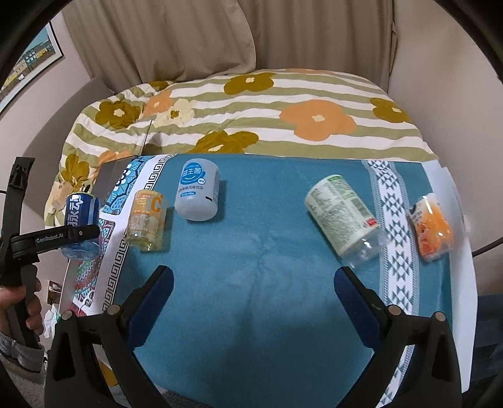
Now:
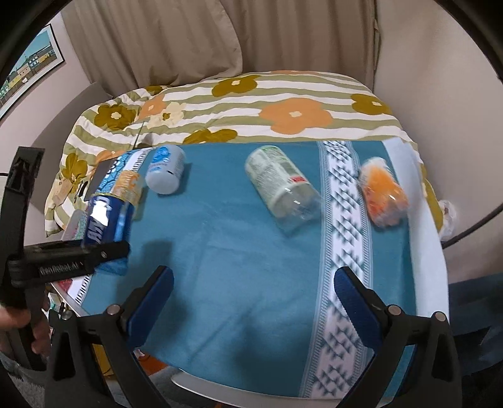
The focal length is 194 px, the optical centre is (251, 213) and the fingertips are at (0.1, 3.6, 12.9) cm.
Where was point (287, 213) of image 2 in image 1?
[352, 254]
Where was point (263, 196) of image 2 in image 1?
[331, 237]
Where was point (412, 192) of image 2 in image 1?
[454, 227]
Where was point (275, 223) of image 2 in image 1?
[339, 263]
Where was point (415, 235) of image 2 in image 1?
[455, 270]
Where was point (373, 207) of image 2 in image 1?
[427, 245]
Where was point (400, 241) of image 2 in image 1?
[441, 272]
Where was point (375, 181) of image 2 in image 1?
[429, 219]
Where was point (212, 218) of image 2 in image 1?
[264, 255]
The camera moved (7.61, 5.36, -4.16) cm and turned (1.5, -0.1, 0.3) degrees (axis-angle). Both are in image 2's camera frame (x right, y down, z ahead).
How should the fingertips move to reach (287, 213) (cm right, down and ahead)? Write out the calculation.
In image 1: (352, 254)
Lens distortion: too large to triangulate
Depth by eye: about 24.1 cm
Right of the camera = (x - centre x) * depth / focal length = (287 - 251) * 24.1 / 194 = 4.5 cm
Down from the camera = (y - centre y) * depth / focal length = (213 - 213) * 24.1 / 194 = 0.0 cm
Offset = (right, down, depth) - fingertips = (4.5, 0.0, 24.1) - (0.1, 3.6, 12.9) = (4.4, -3.6, 11.2) cm
If I closed now, would that point be between the fingertips? no
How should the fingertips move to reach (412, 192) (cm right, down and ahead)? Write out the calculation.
In image 1: (454, 227)
Lens distortion: too large to triangulate
Depth by eye: about 20.9 cm
Right of the camera: about 23.4 cm
Down from the camera: about -3.1 cm
Offset = (right, down, depth) - fingertips = (23.4, -3.1, 20.9) - (0.1, 3.6, 12.9) = (23.3, -6.7, 8.0) cm
If I closed now, would that point be between the fingertips? no
